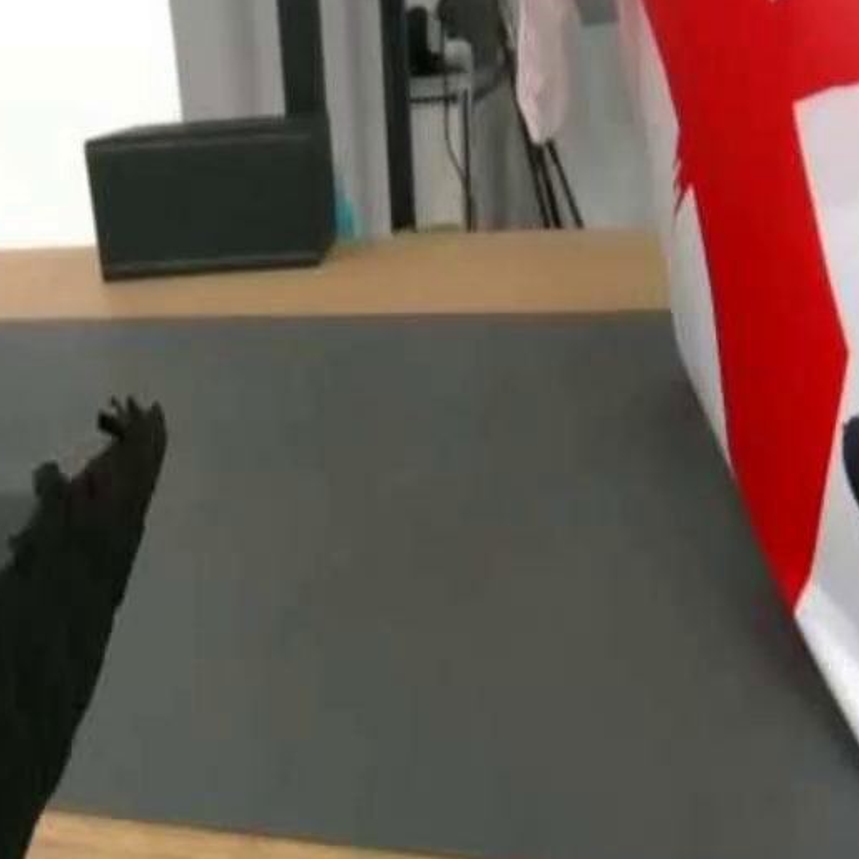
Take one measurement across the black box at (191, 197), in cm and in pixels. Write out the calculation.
Physical size ~ 21.3 cm
Opposite edges: (93, 205), (332, 187)
Size in pixels = sqrt((332 - 93)**2 + (205 - 187)**2) = 240 px
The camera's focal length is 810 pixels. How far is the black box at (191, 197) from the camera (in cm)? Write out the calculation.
Depth = focal length * physical size / size in pixels = 810 * 21.3 / 240 = 71.9 cm
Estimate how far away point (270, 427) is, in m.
0.443
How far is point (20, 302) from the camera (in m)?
0.700
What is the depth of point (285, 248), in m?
0.731
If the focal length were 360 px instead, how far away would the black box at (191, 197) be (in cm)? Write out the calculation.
Depth = focal length * physical size / size in pixels = 360 * 21.3 / 240 = 31.9 cm
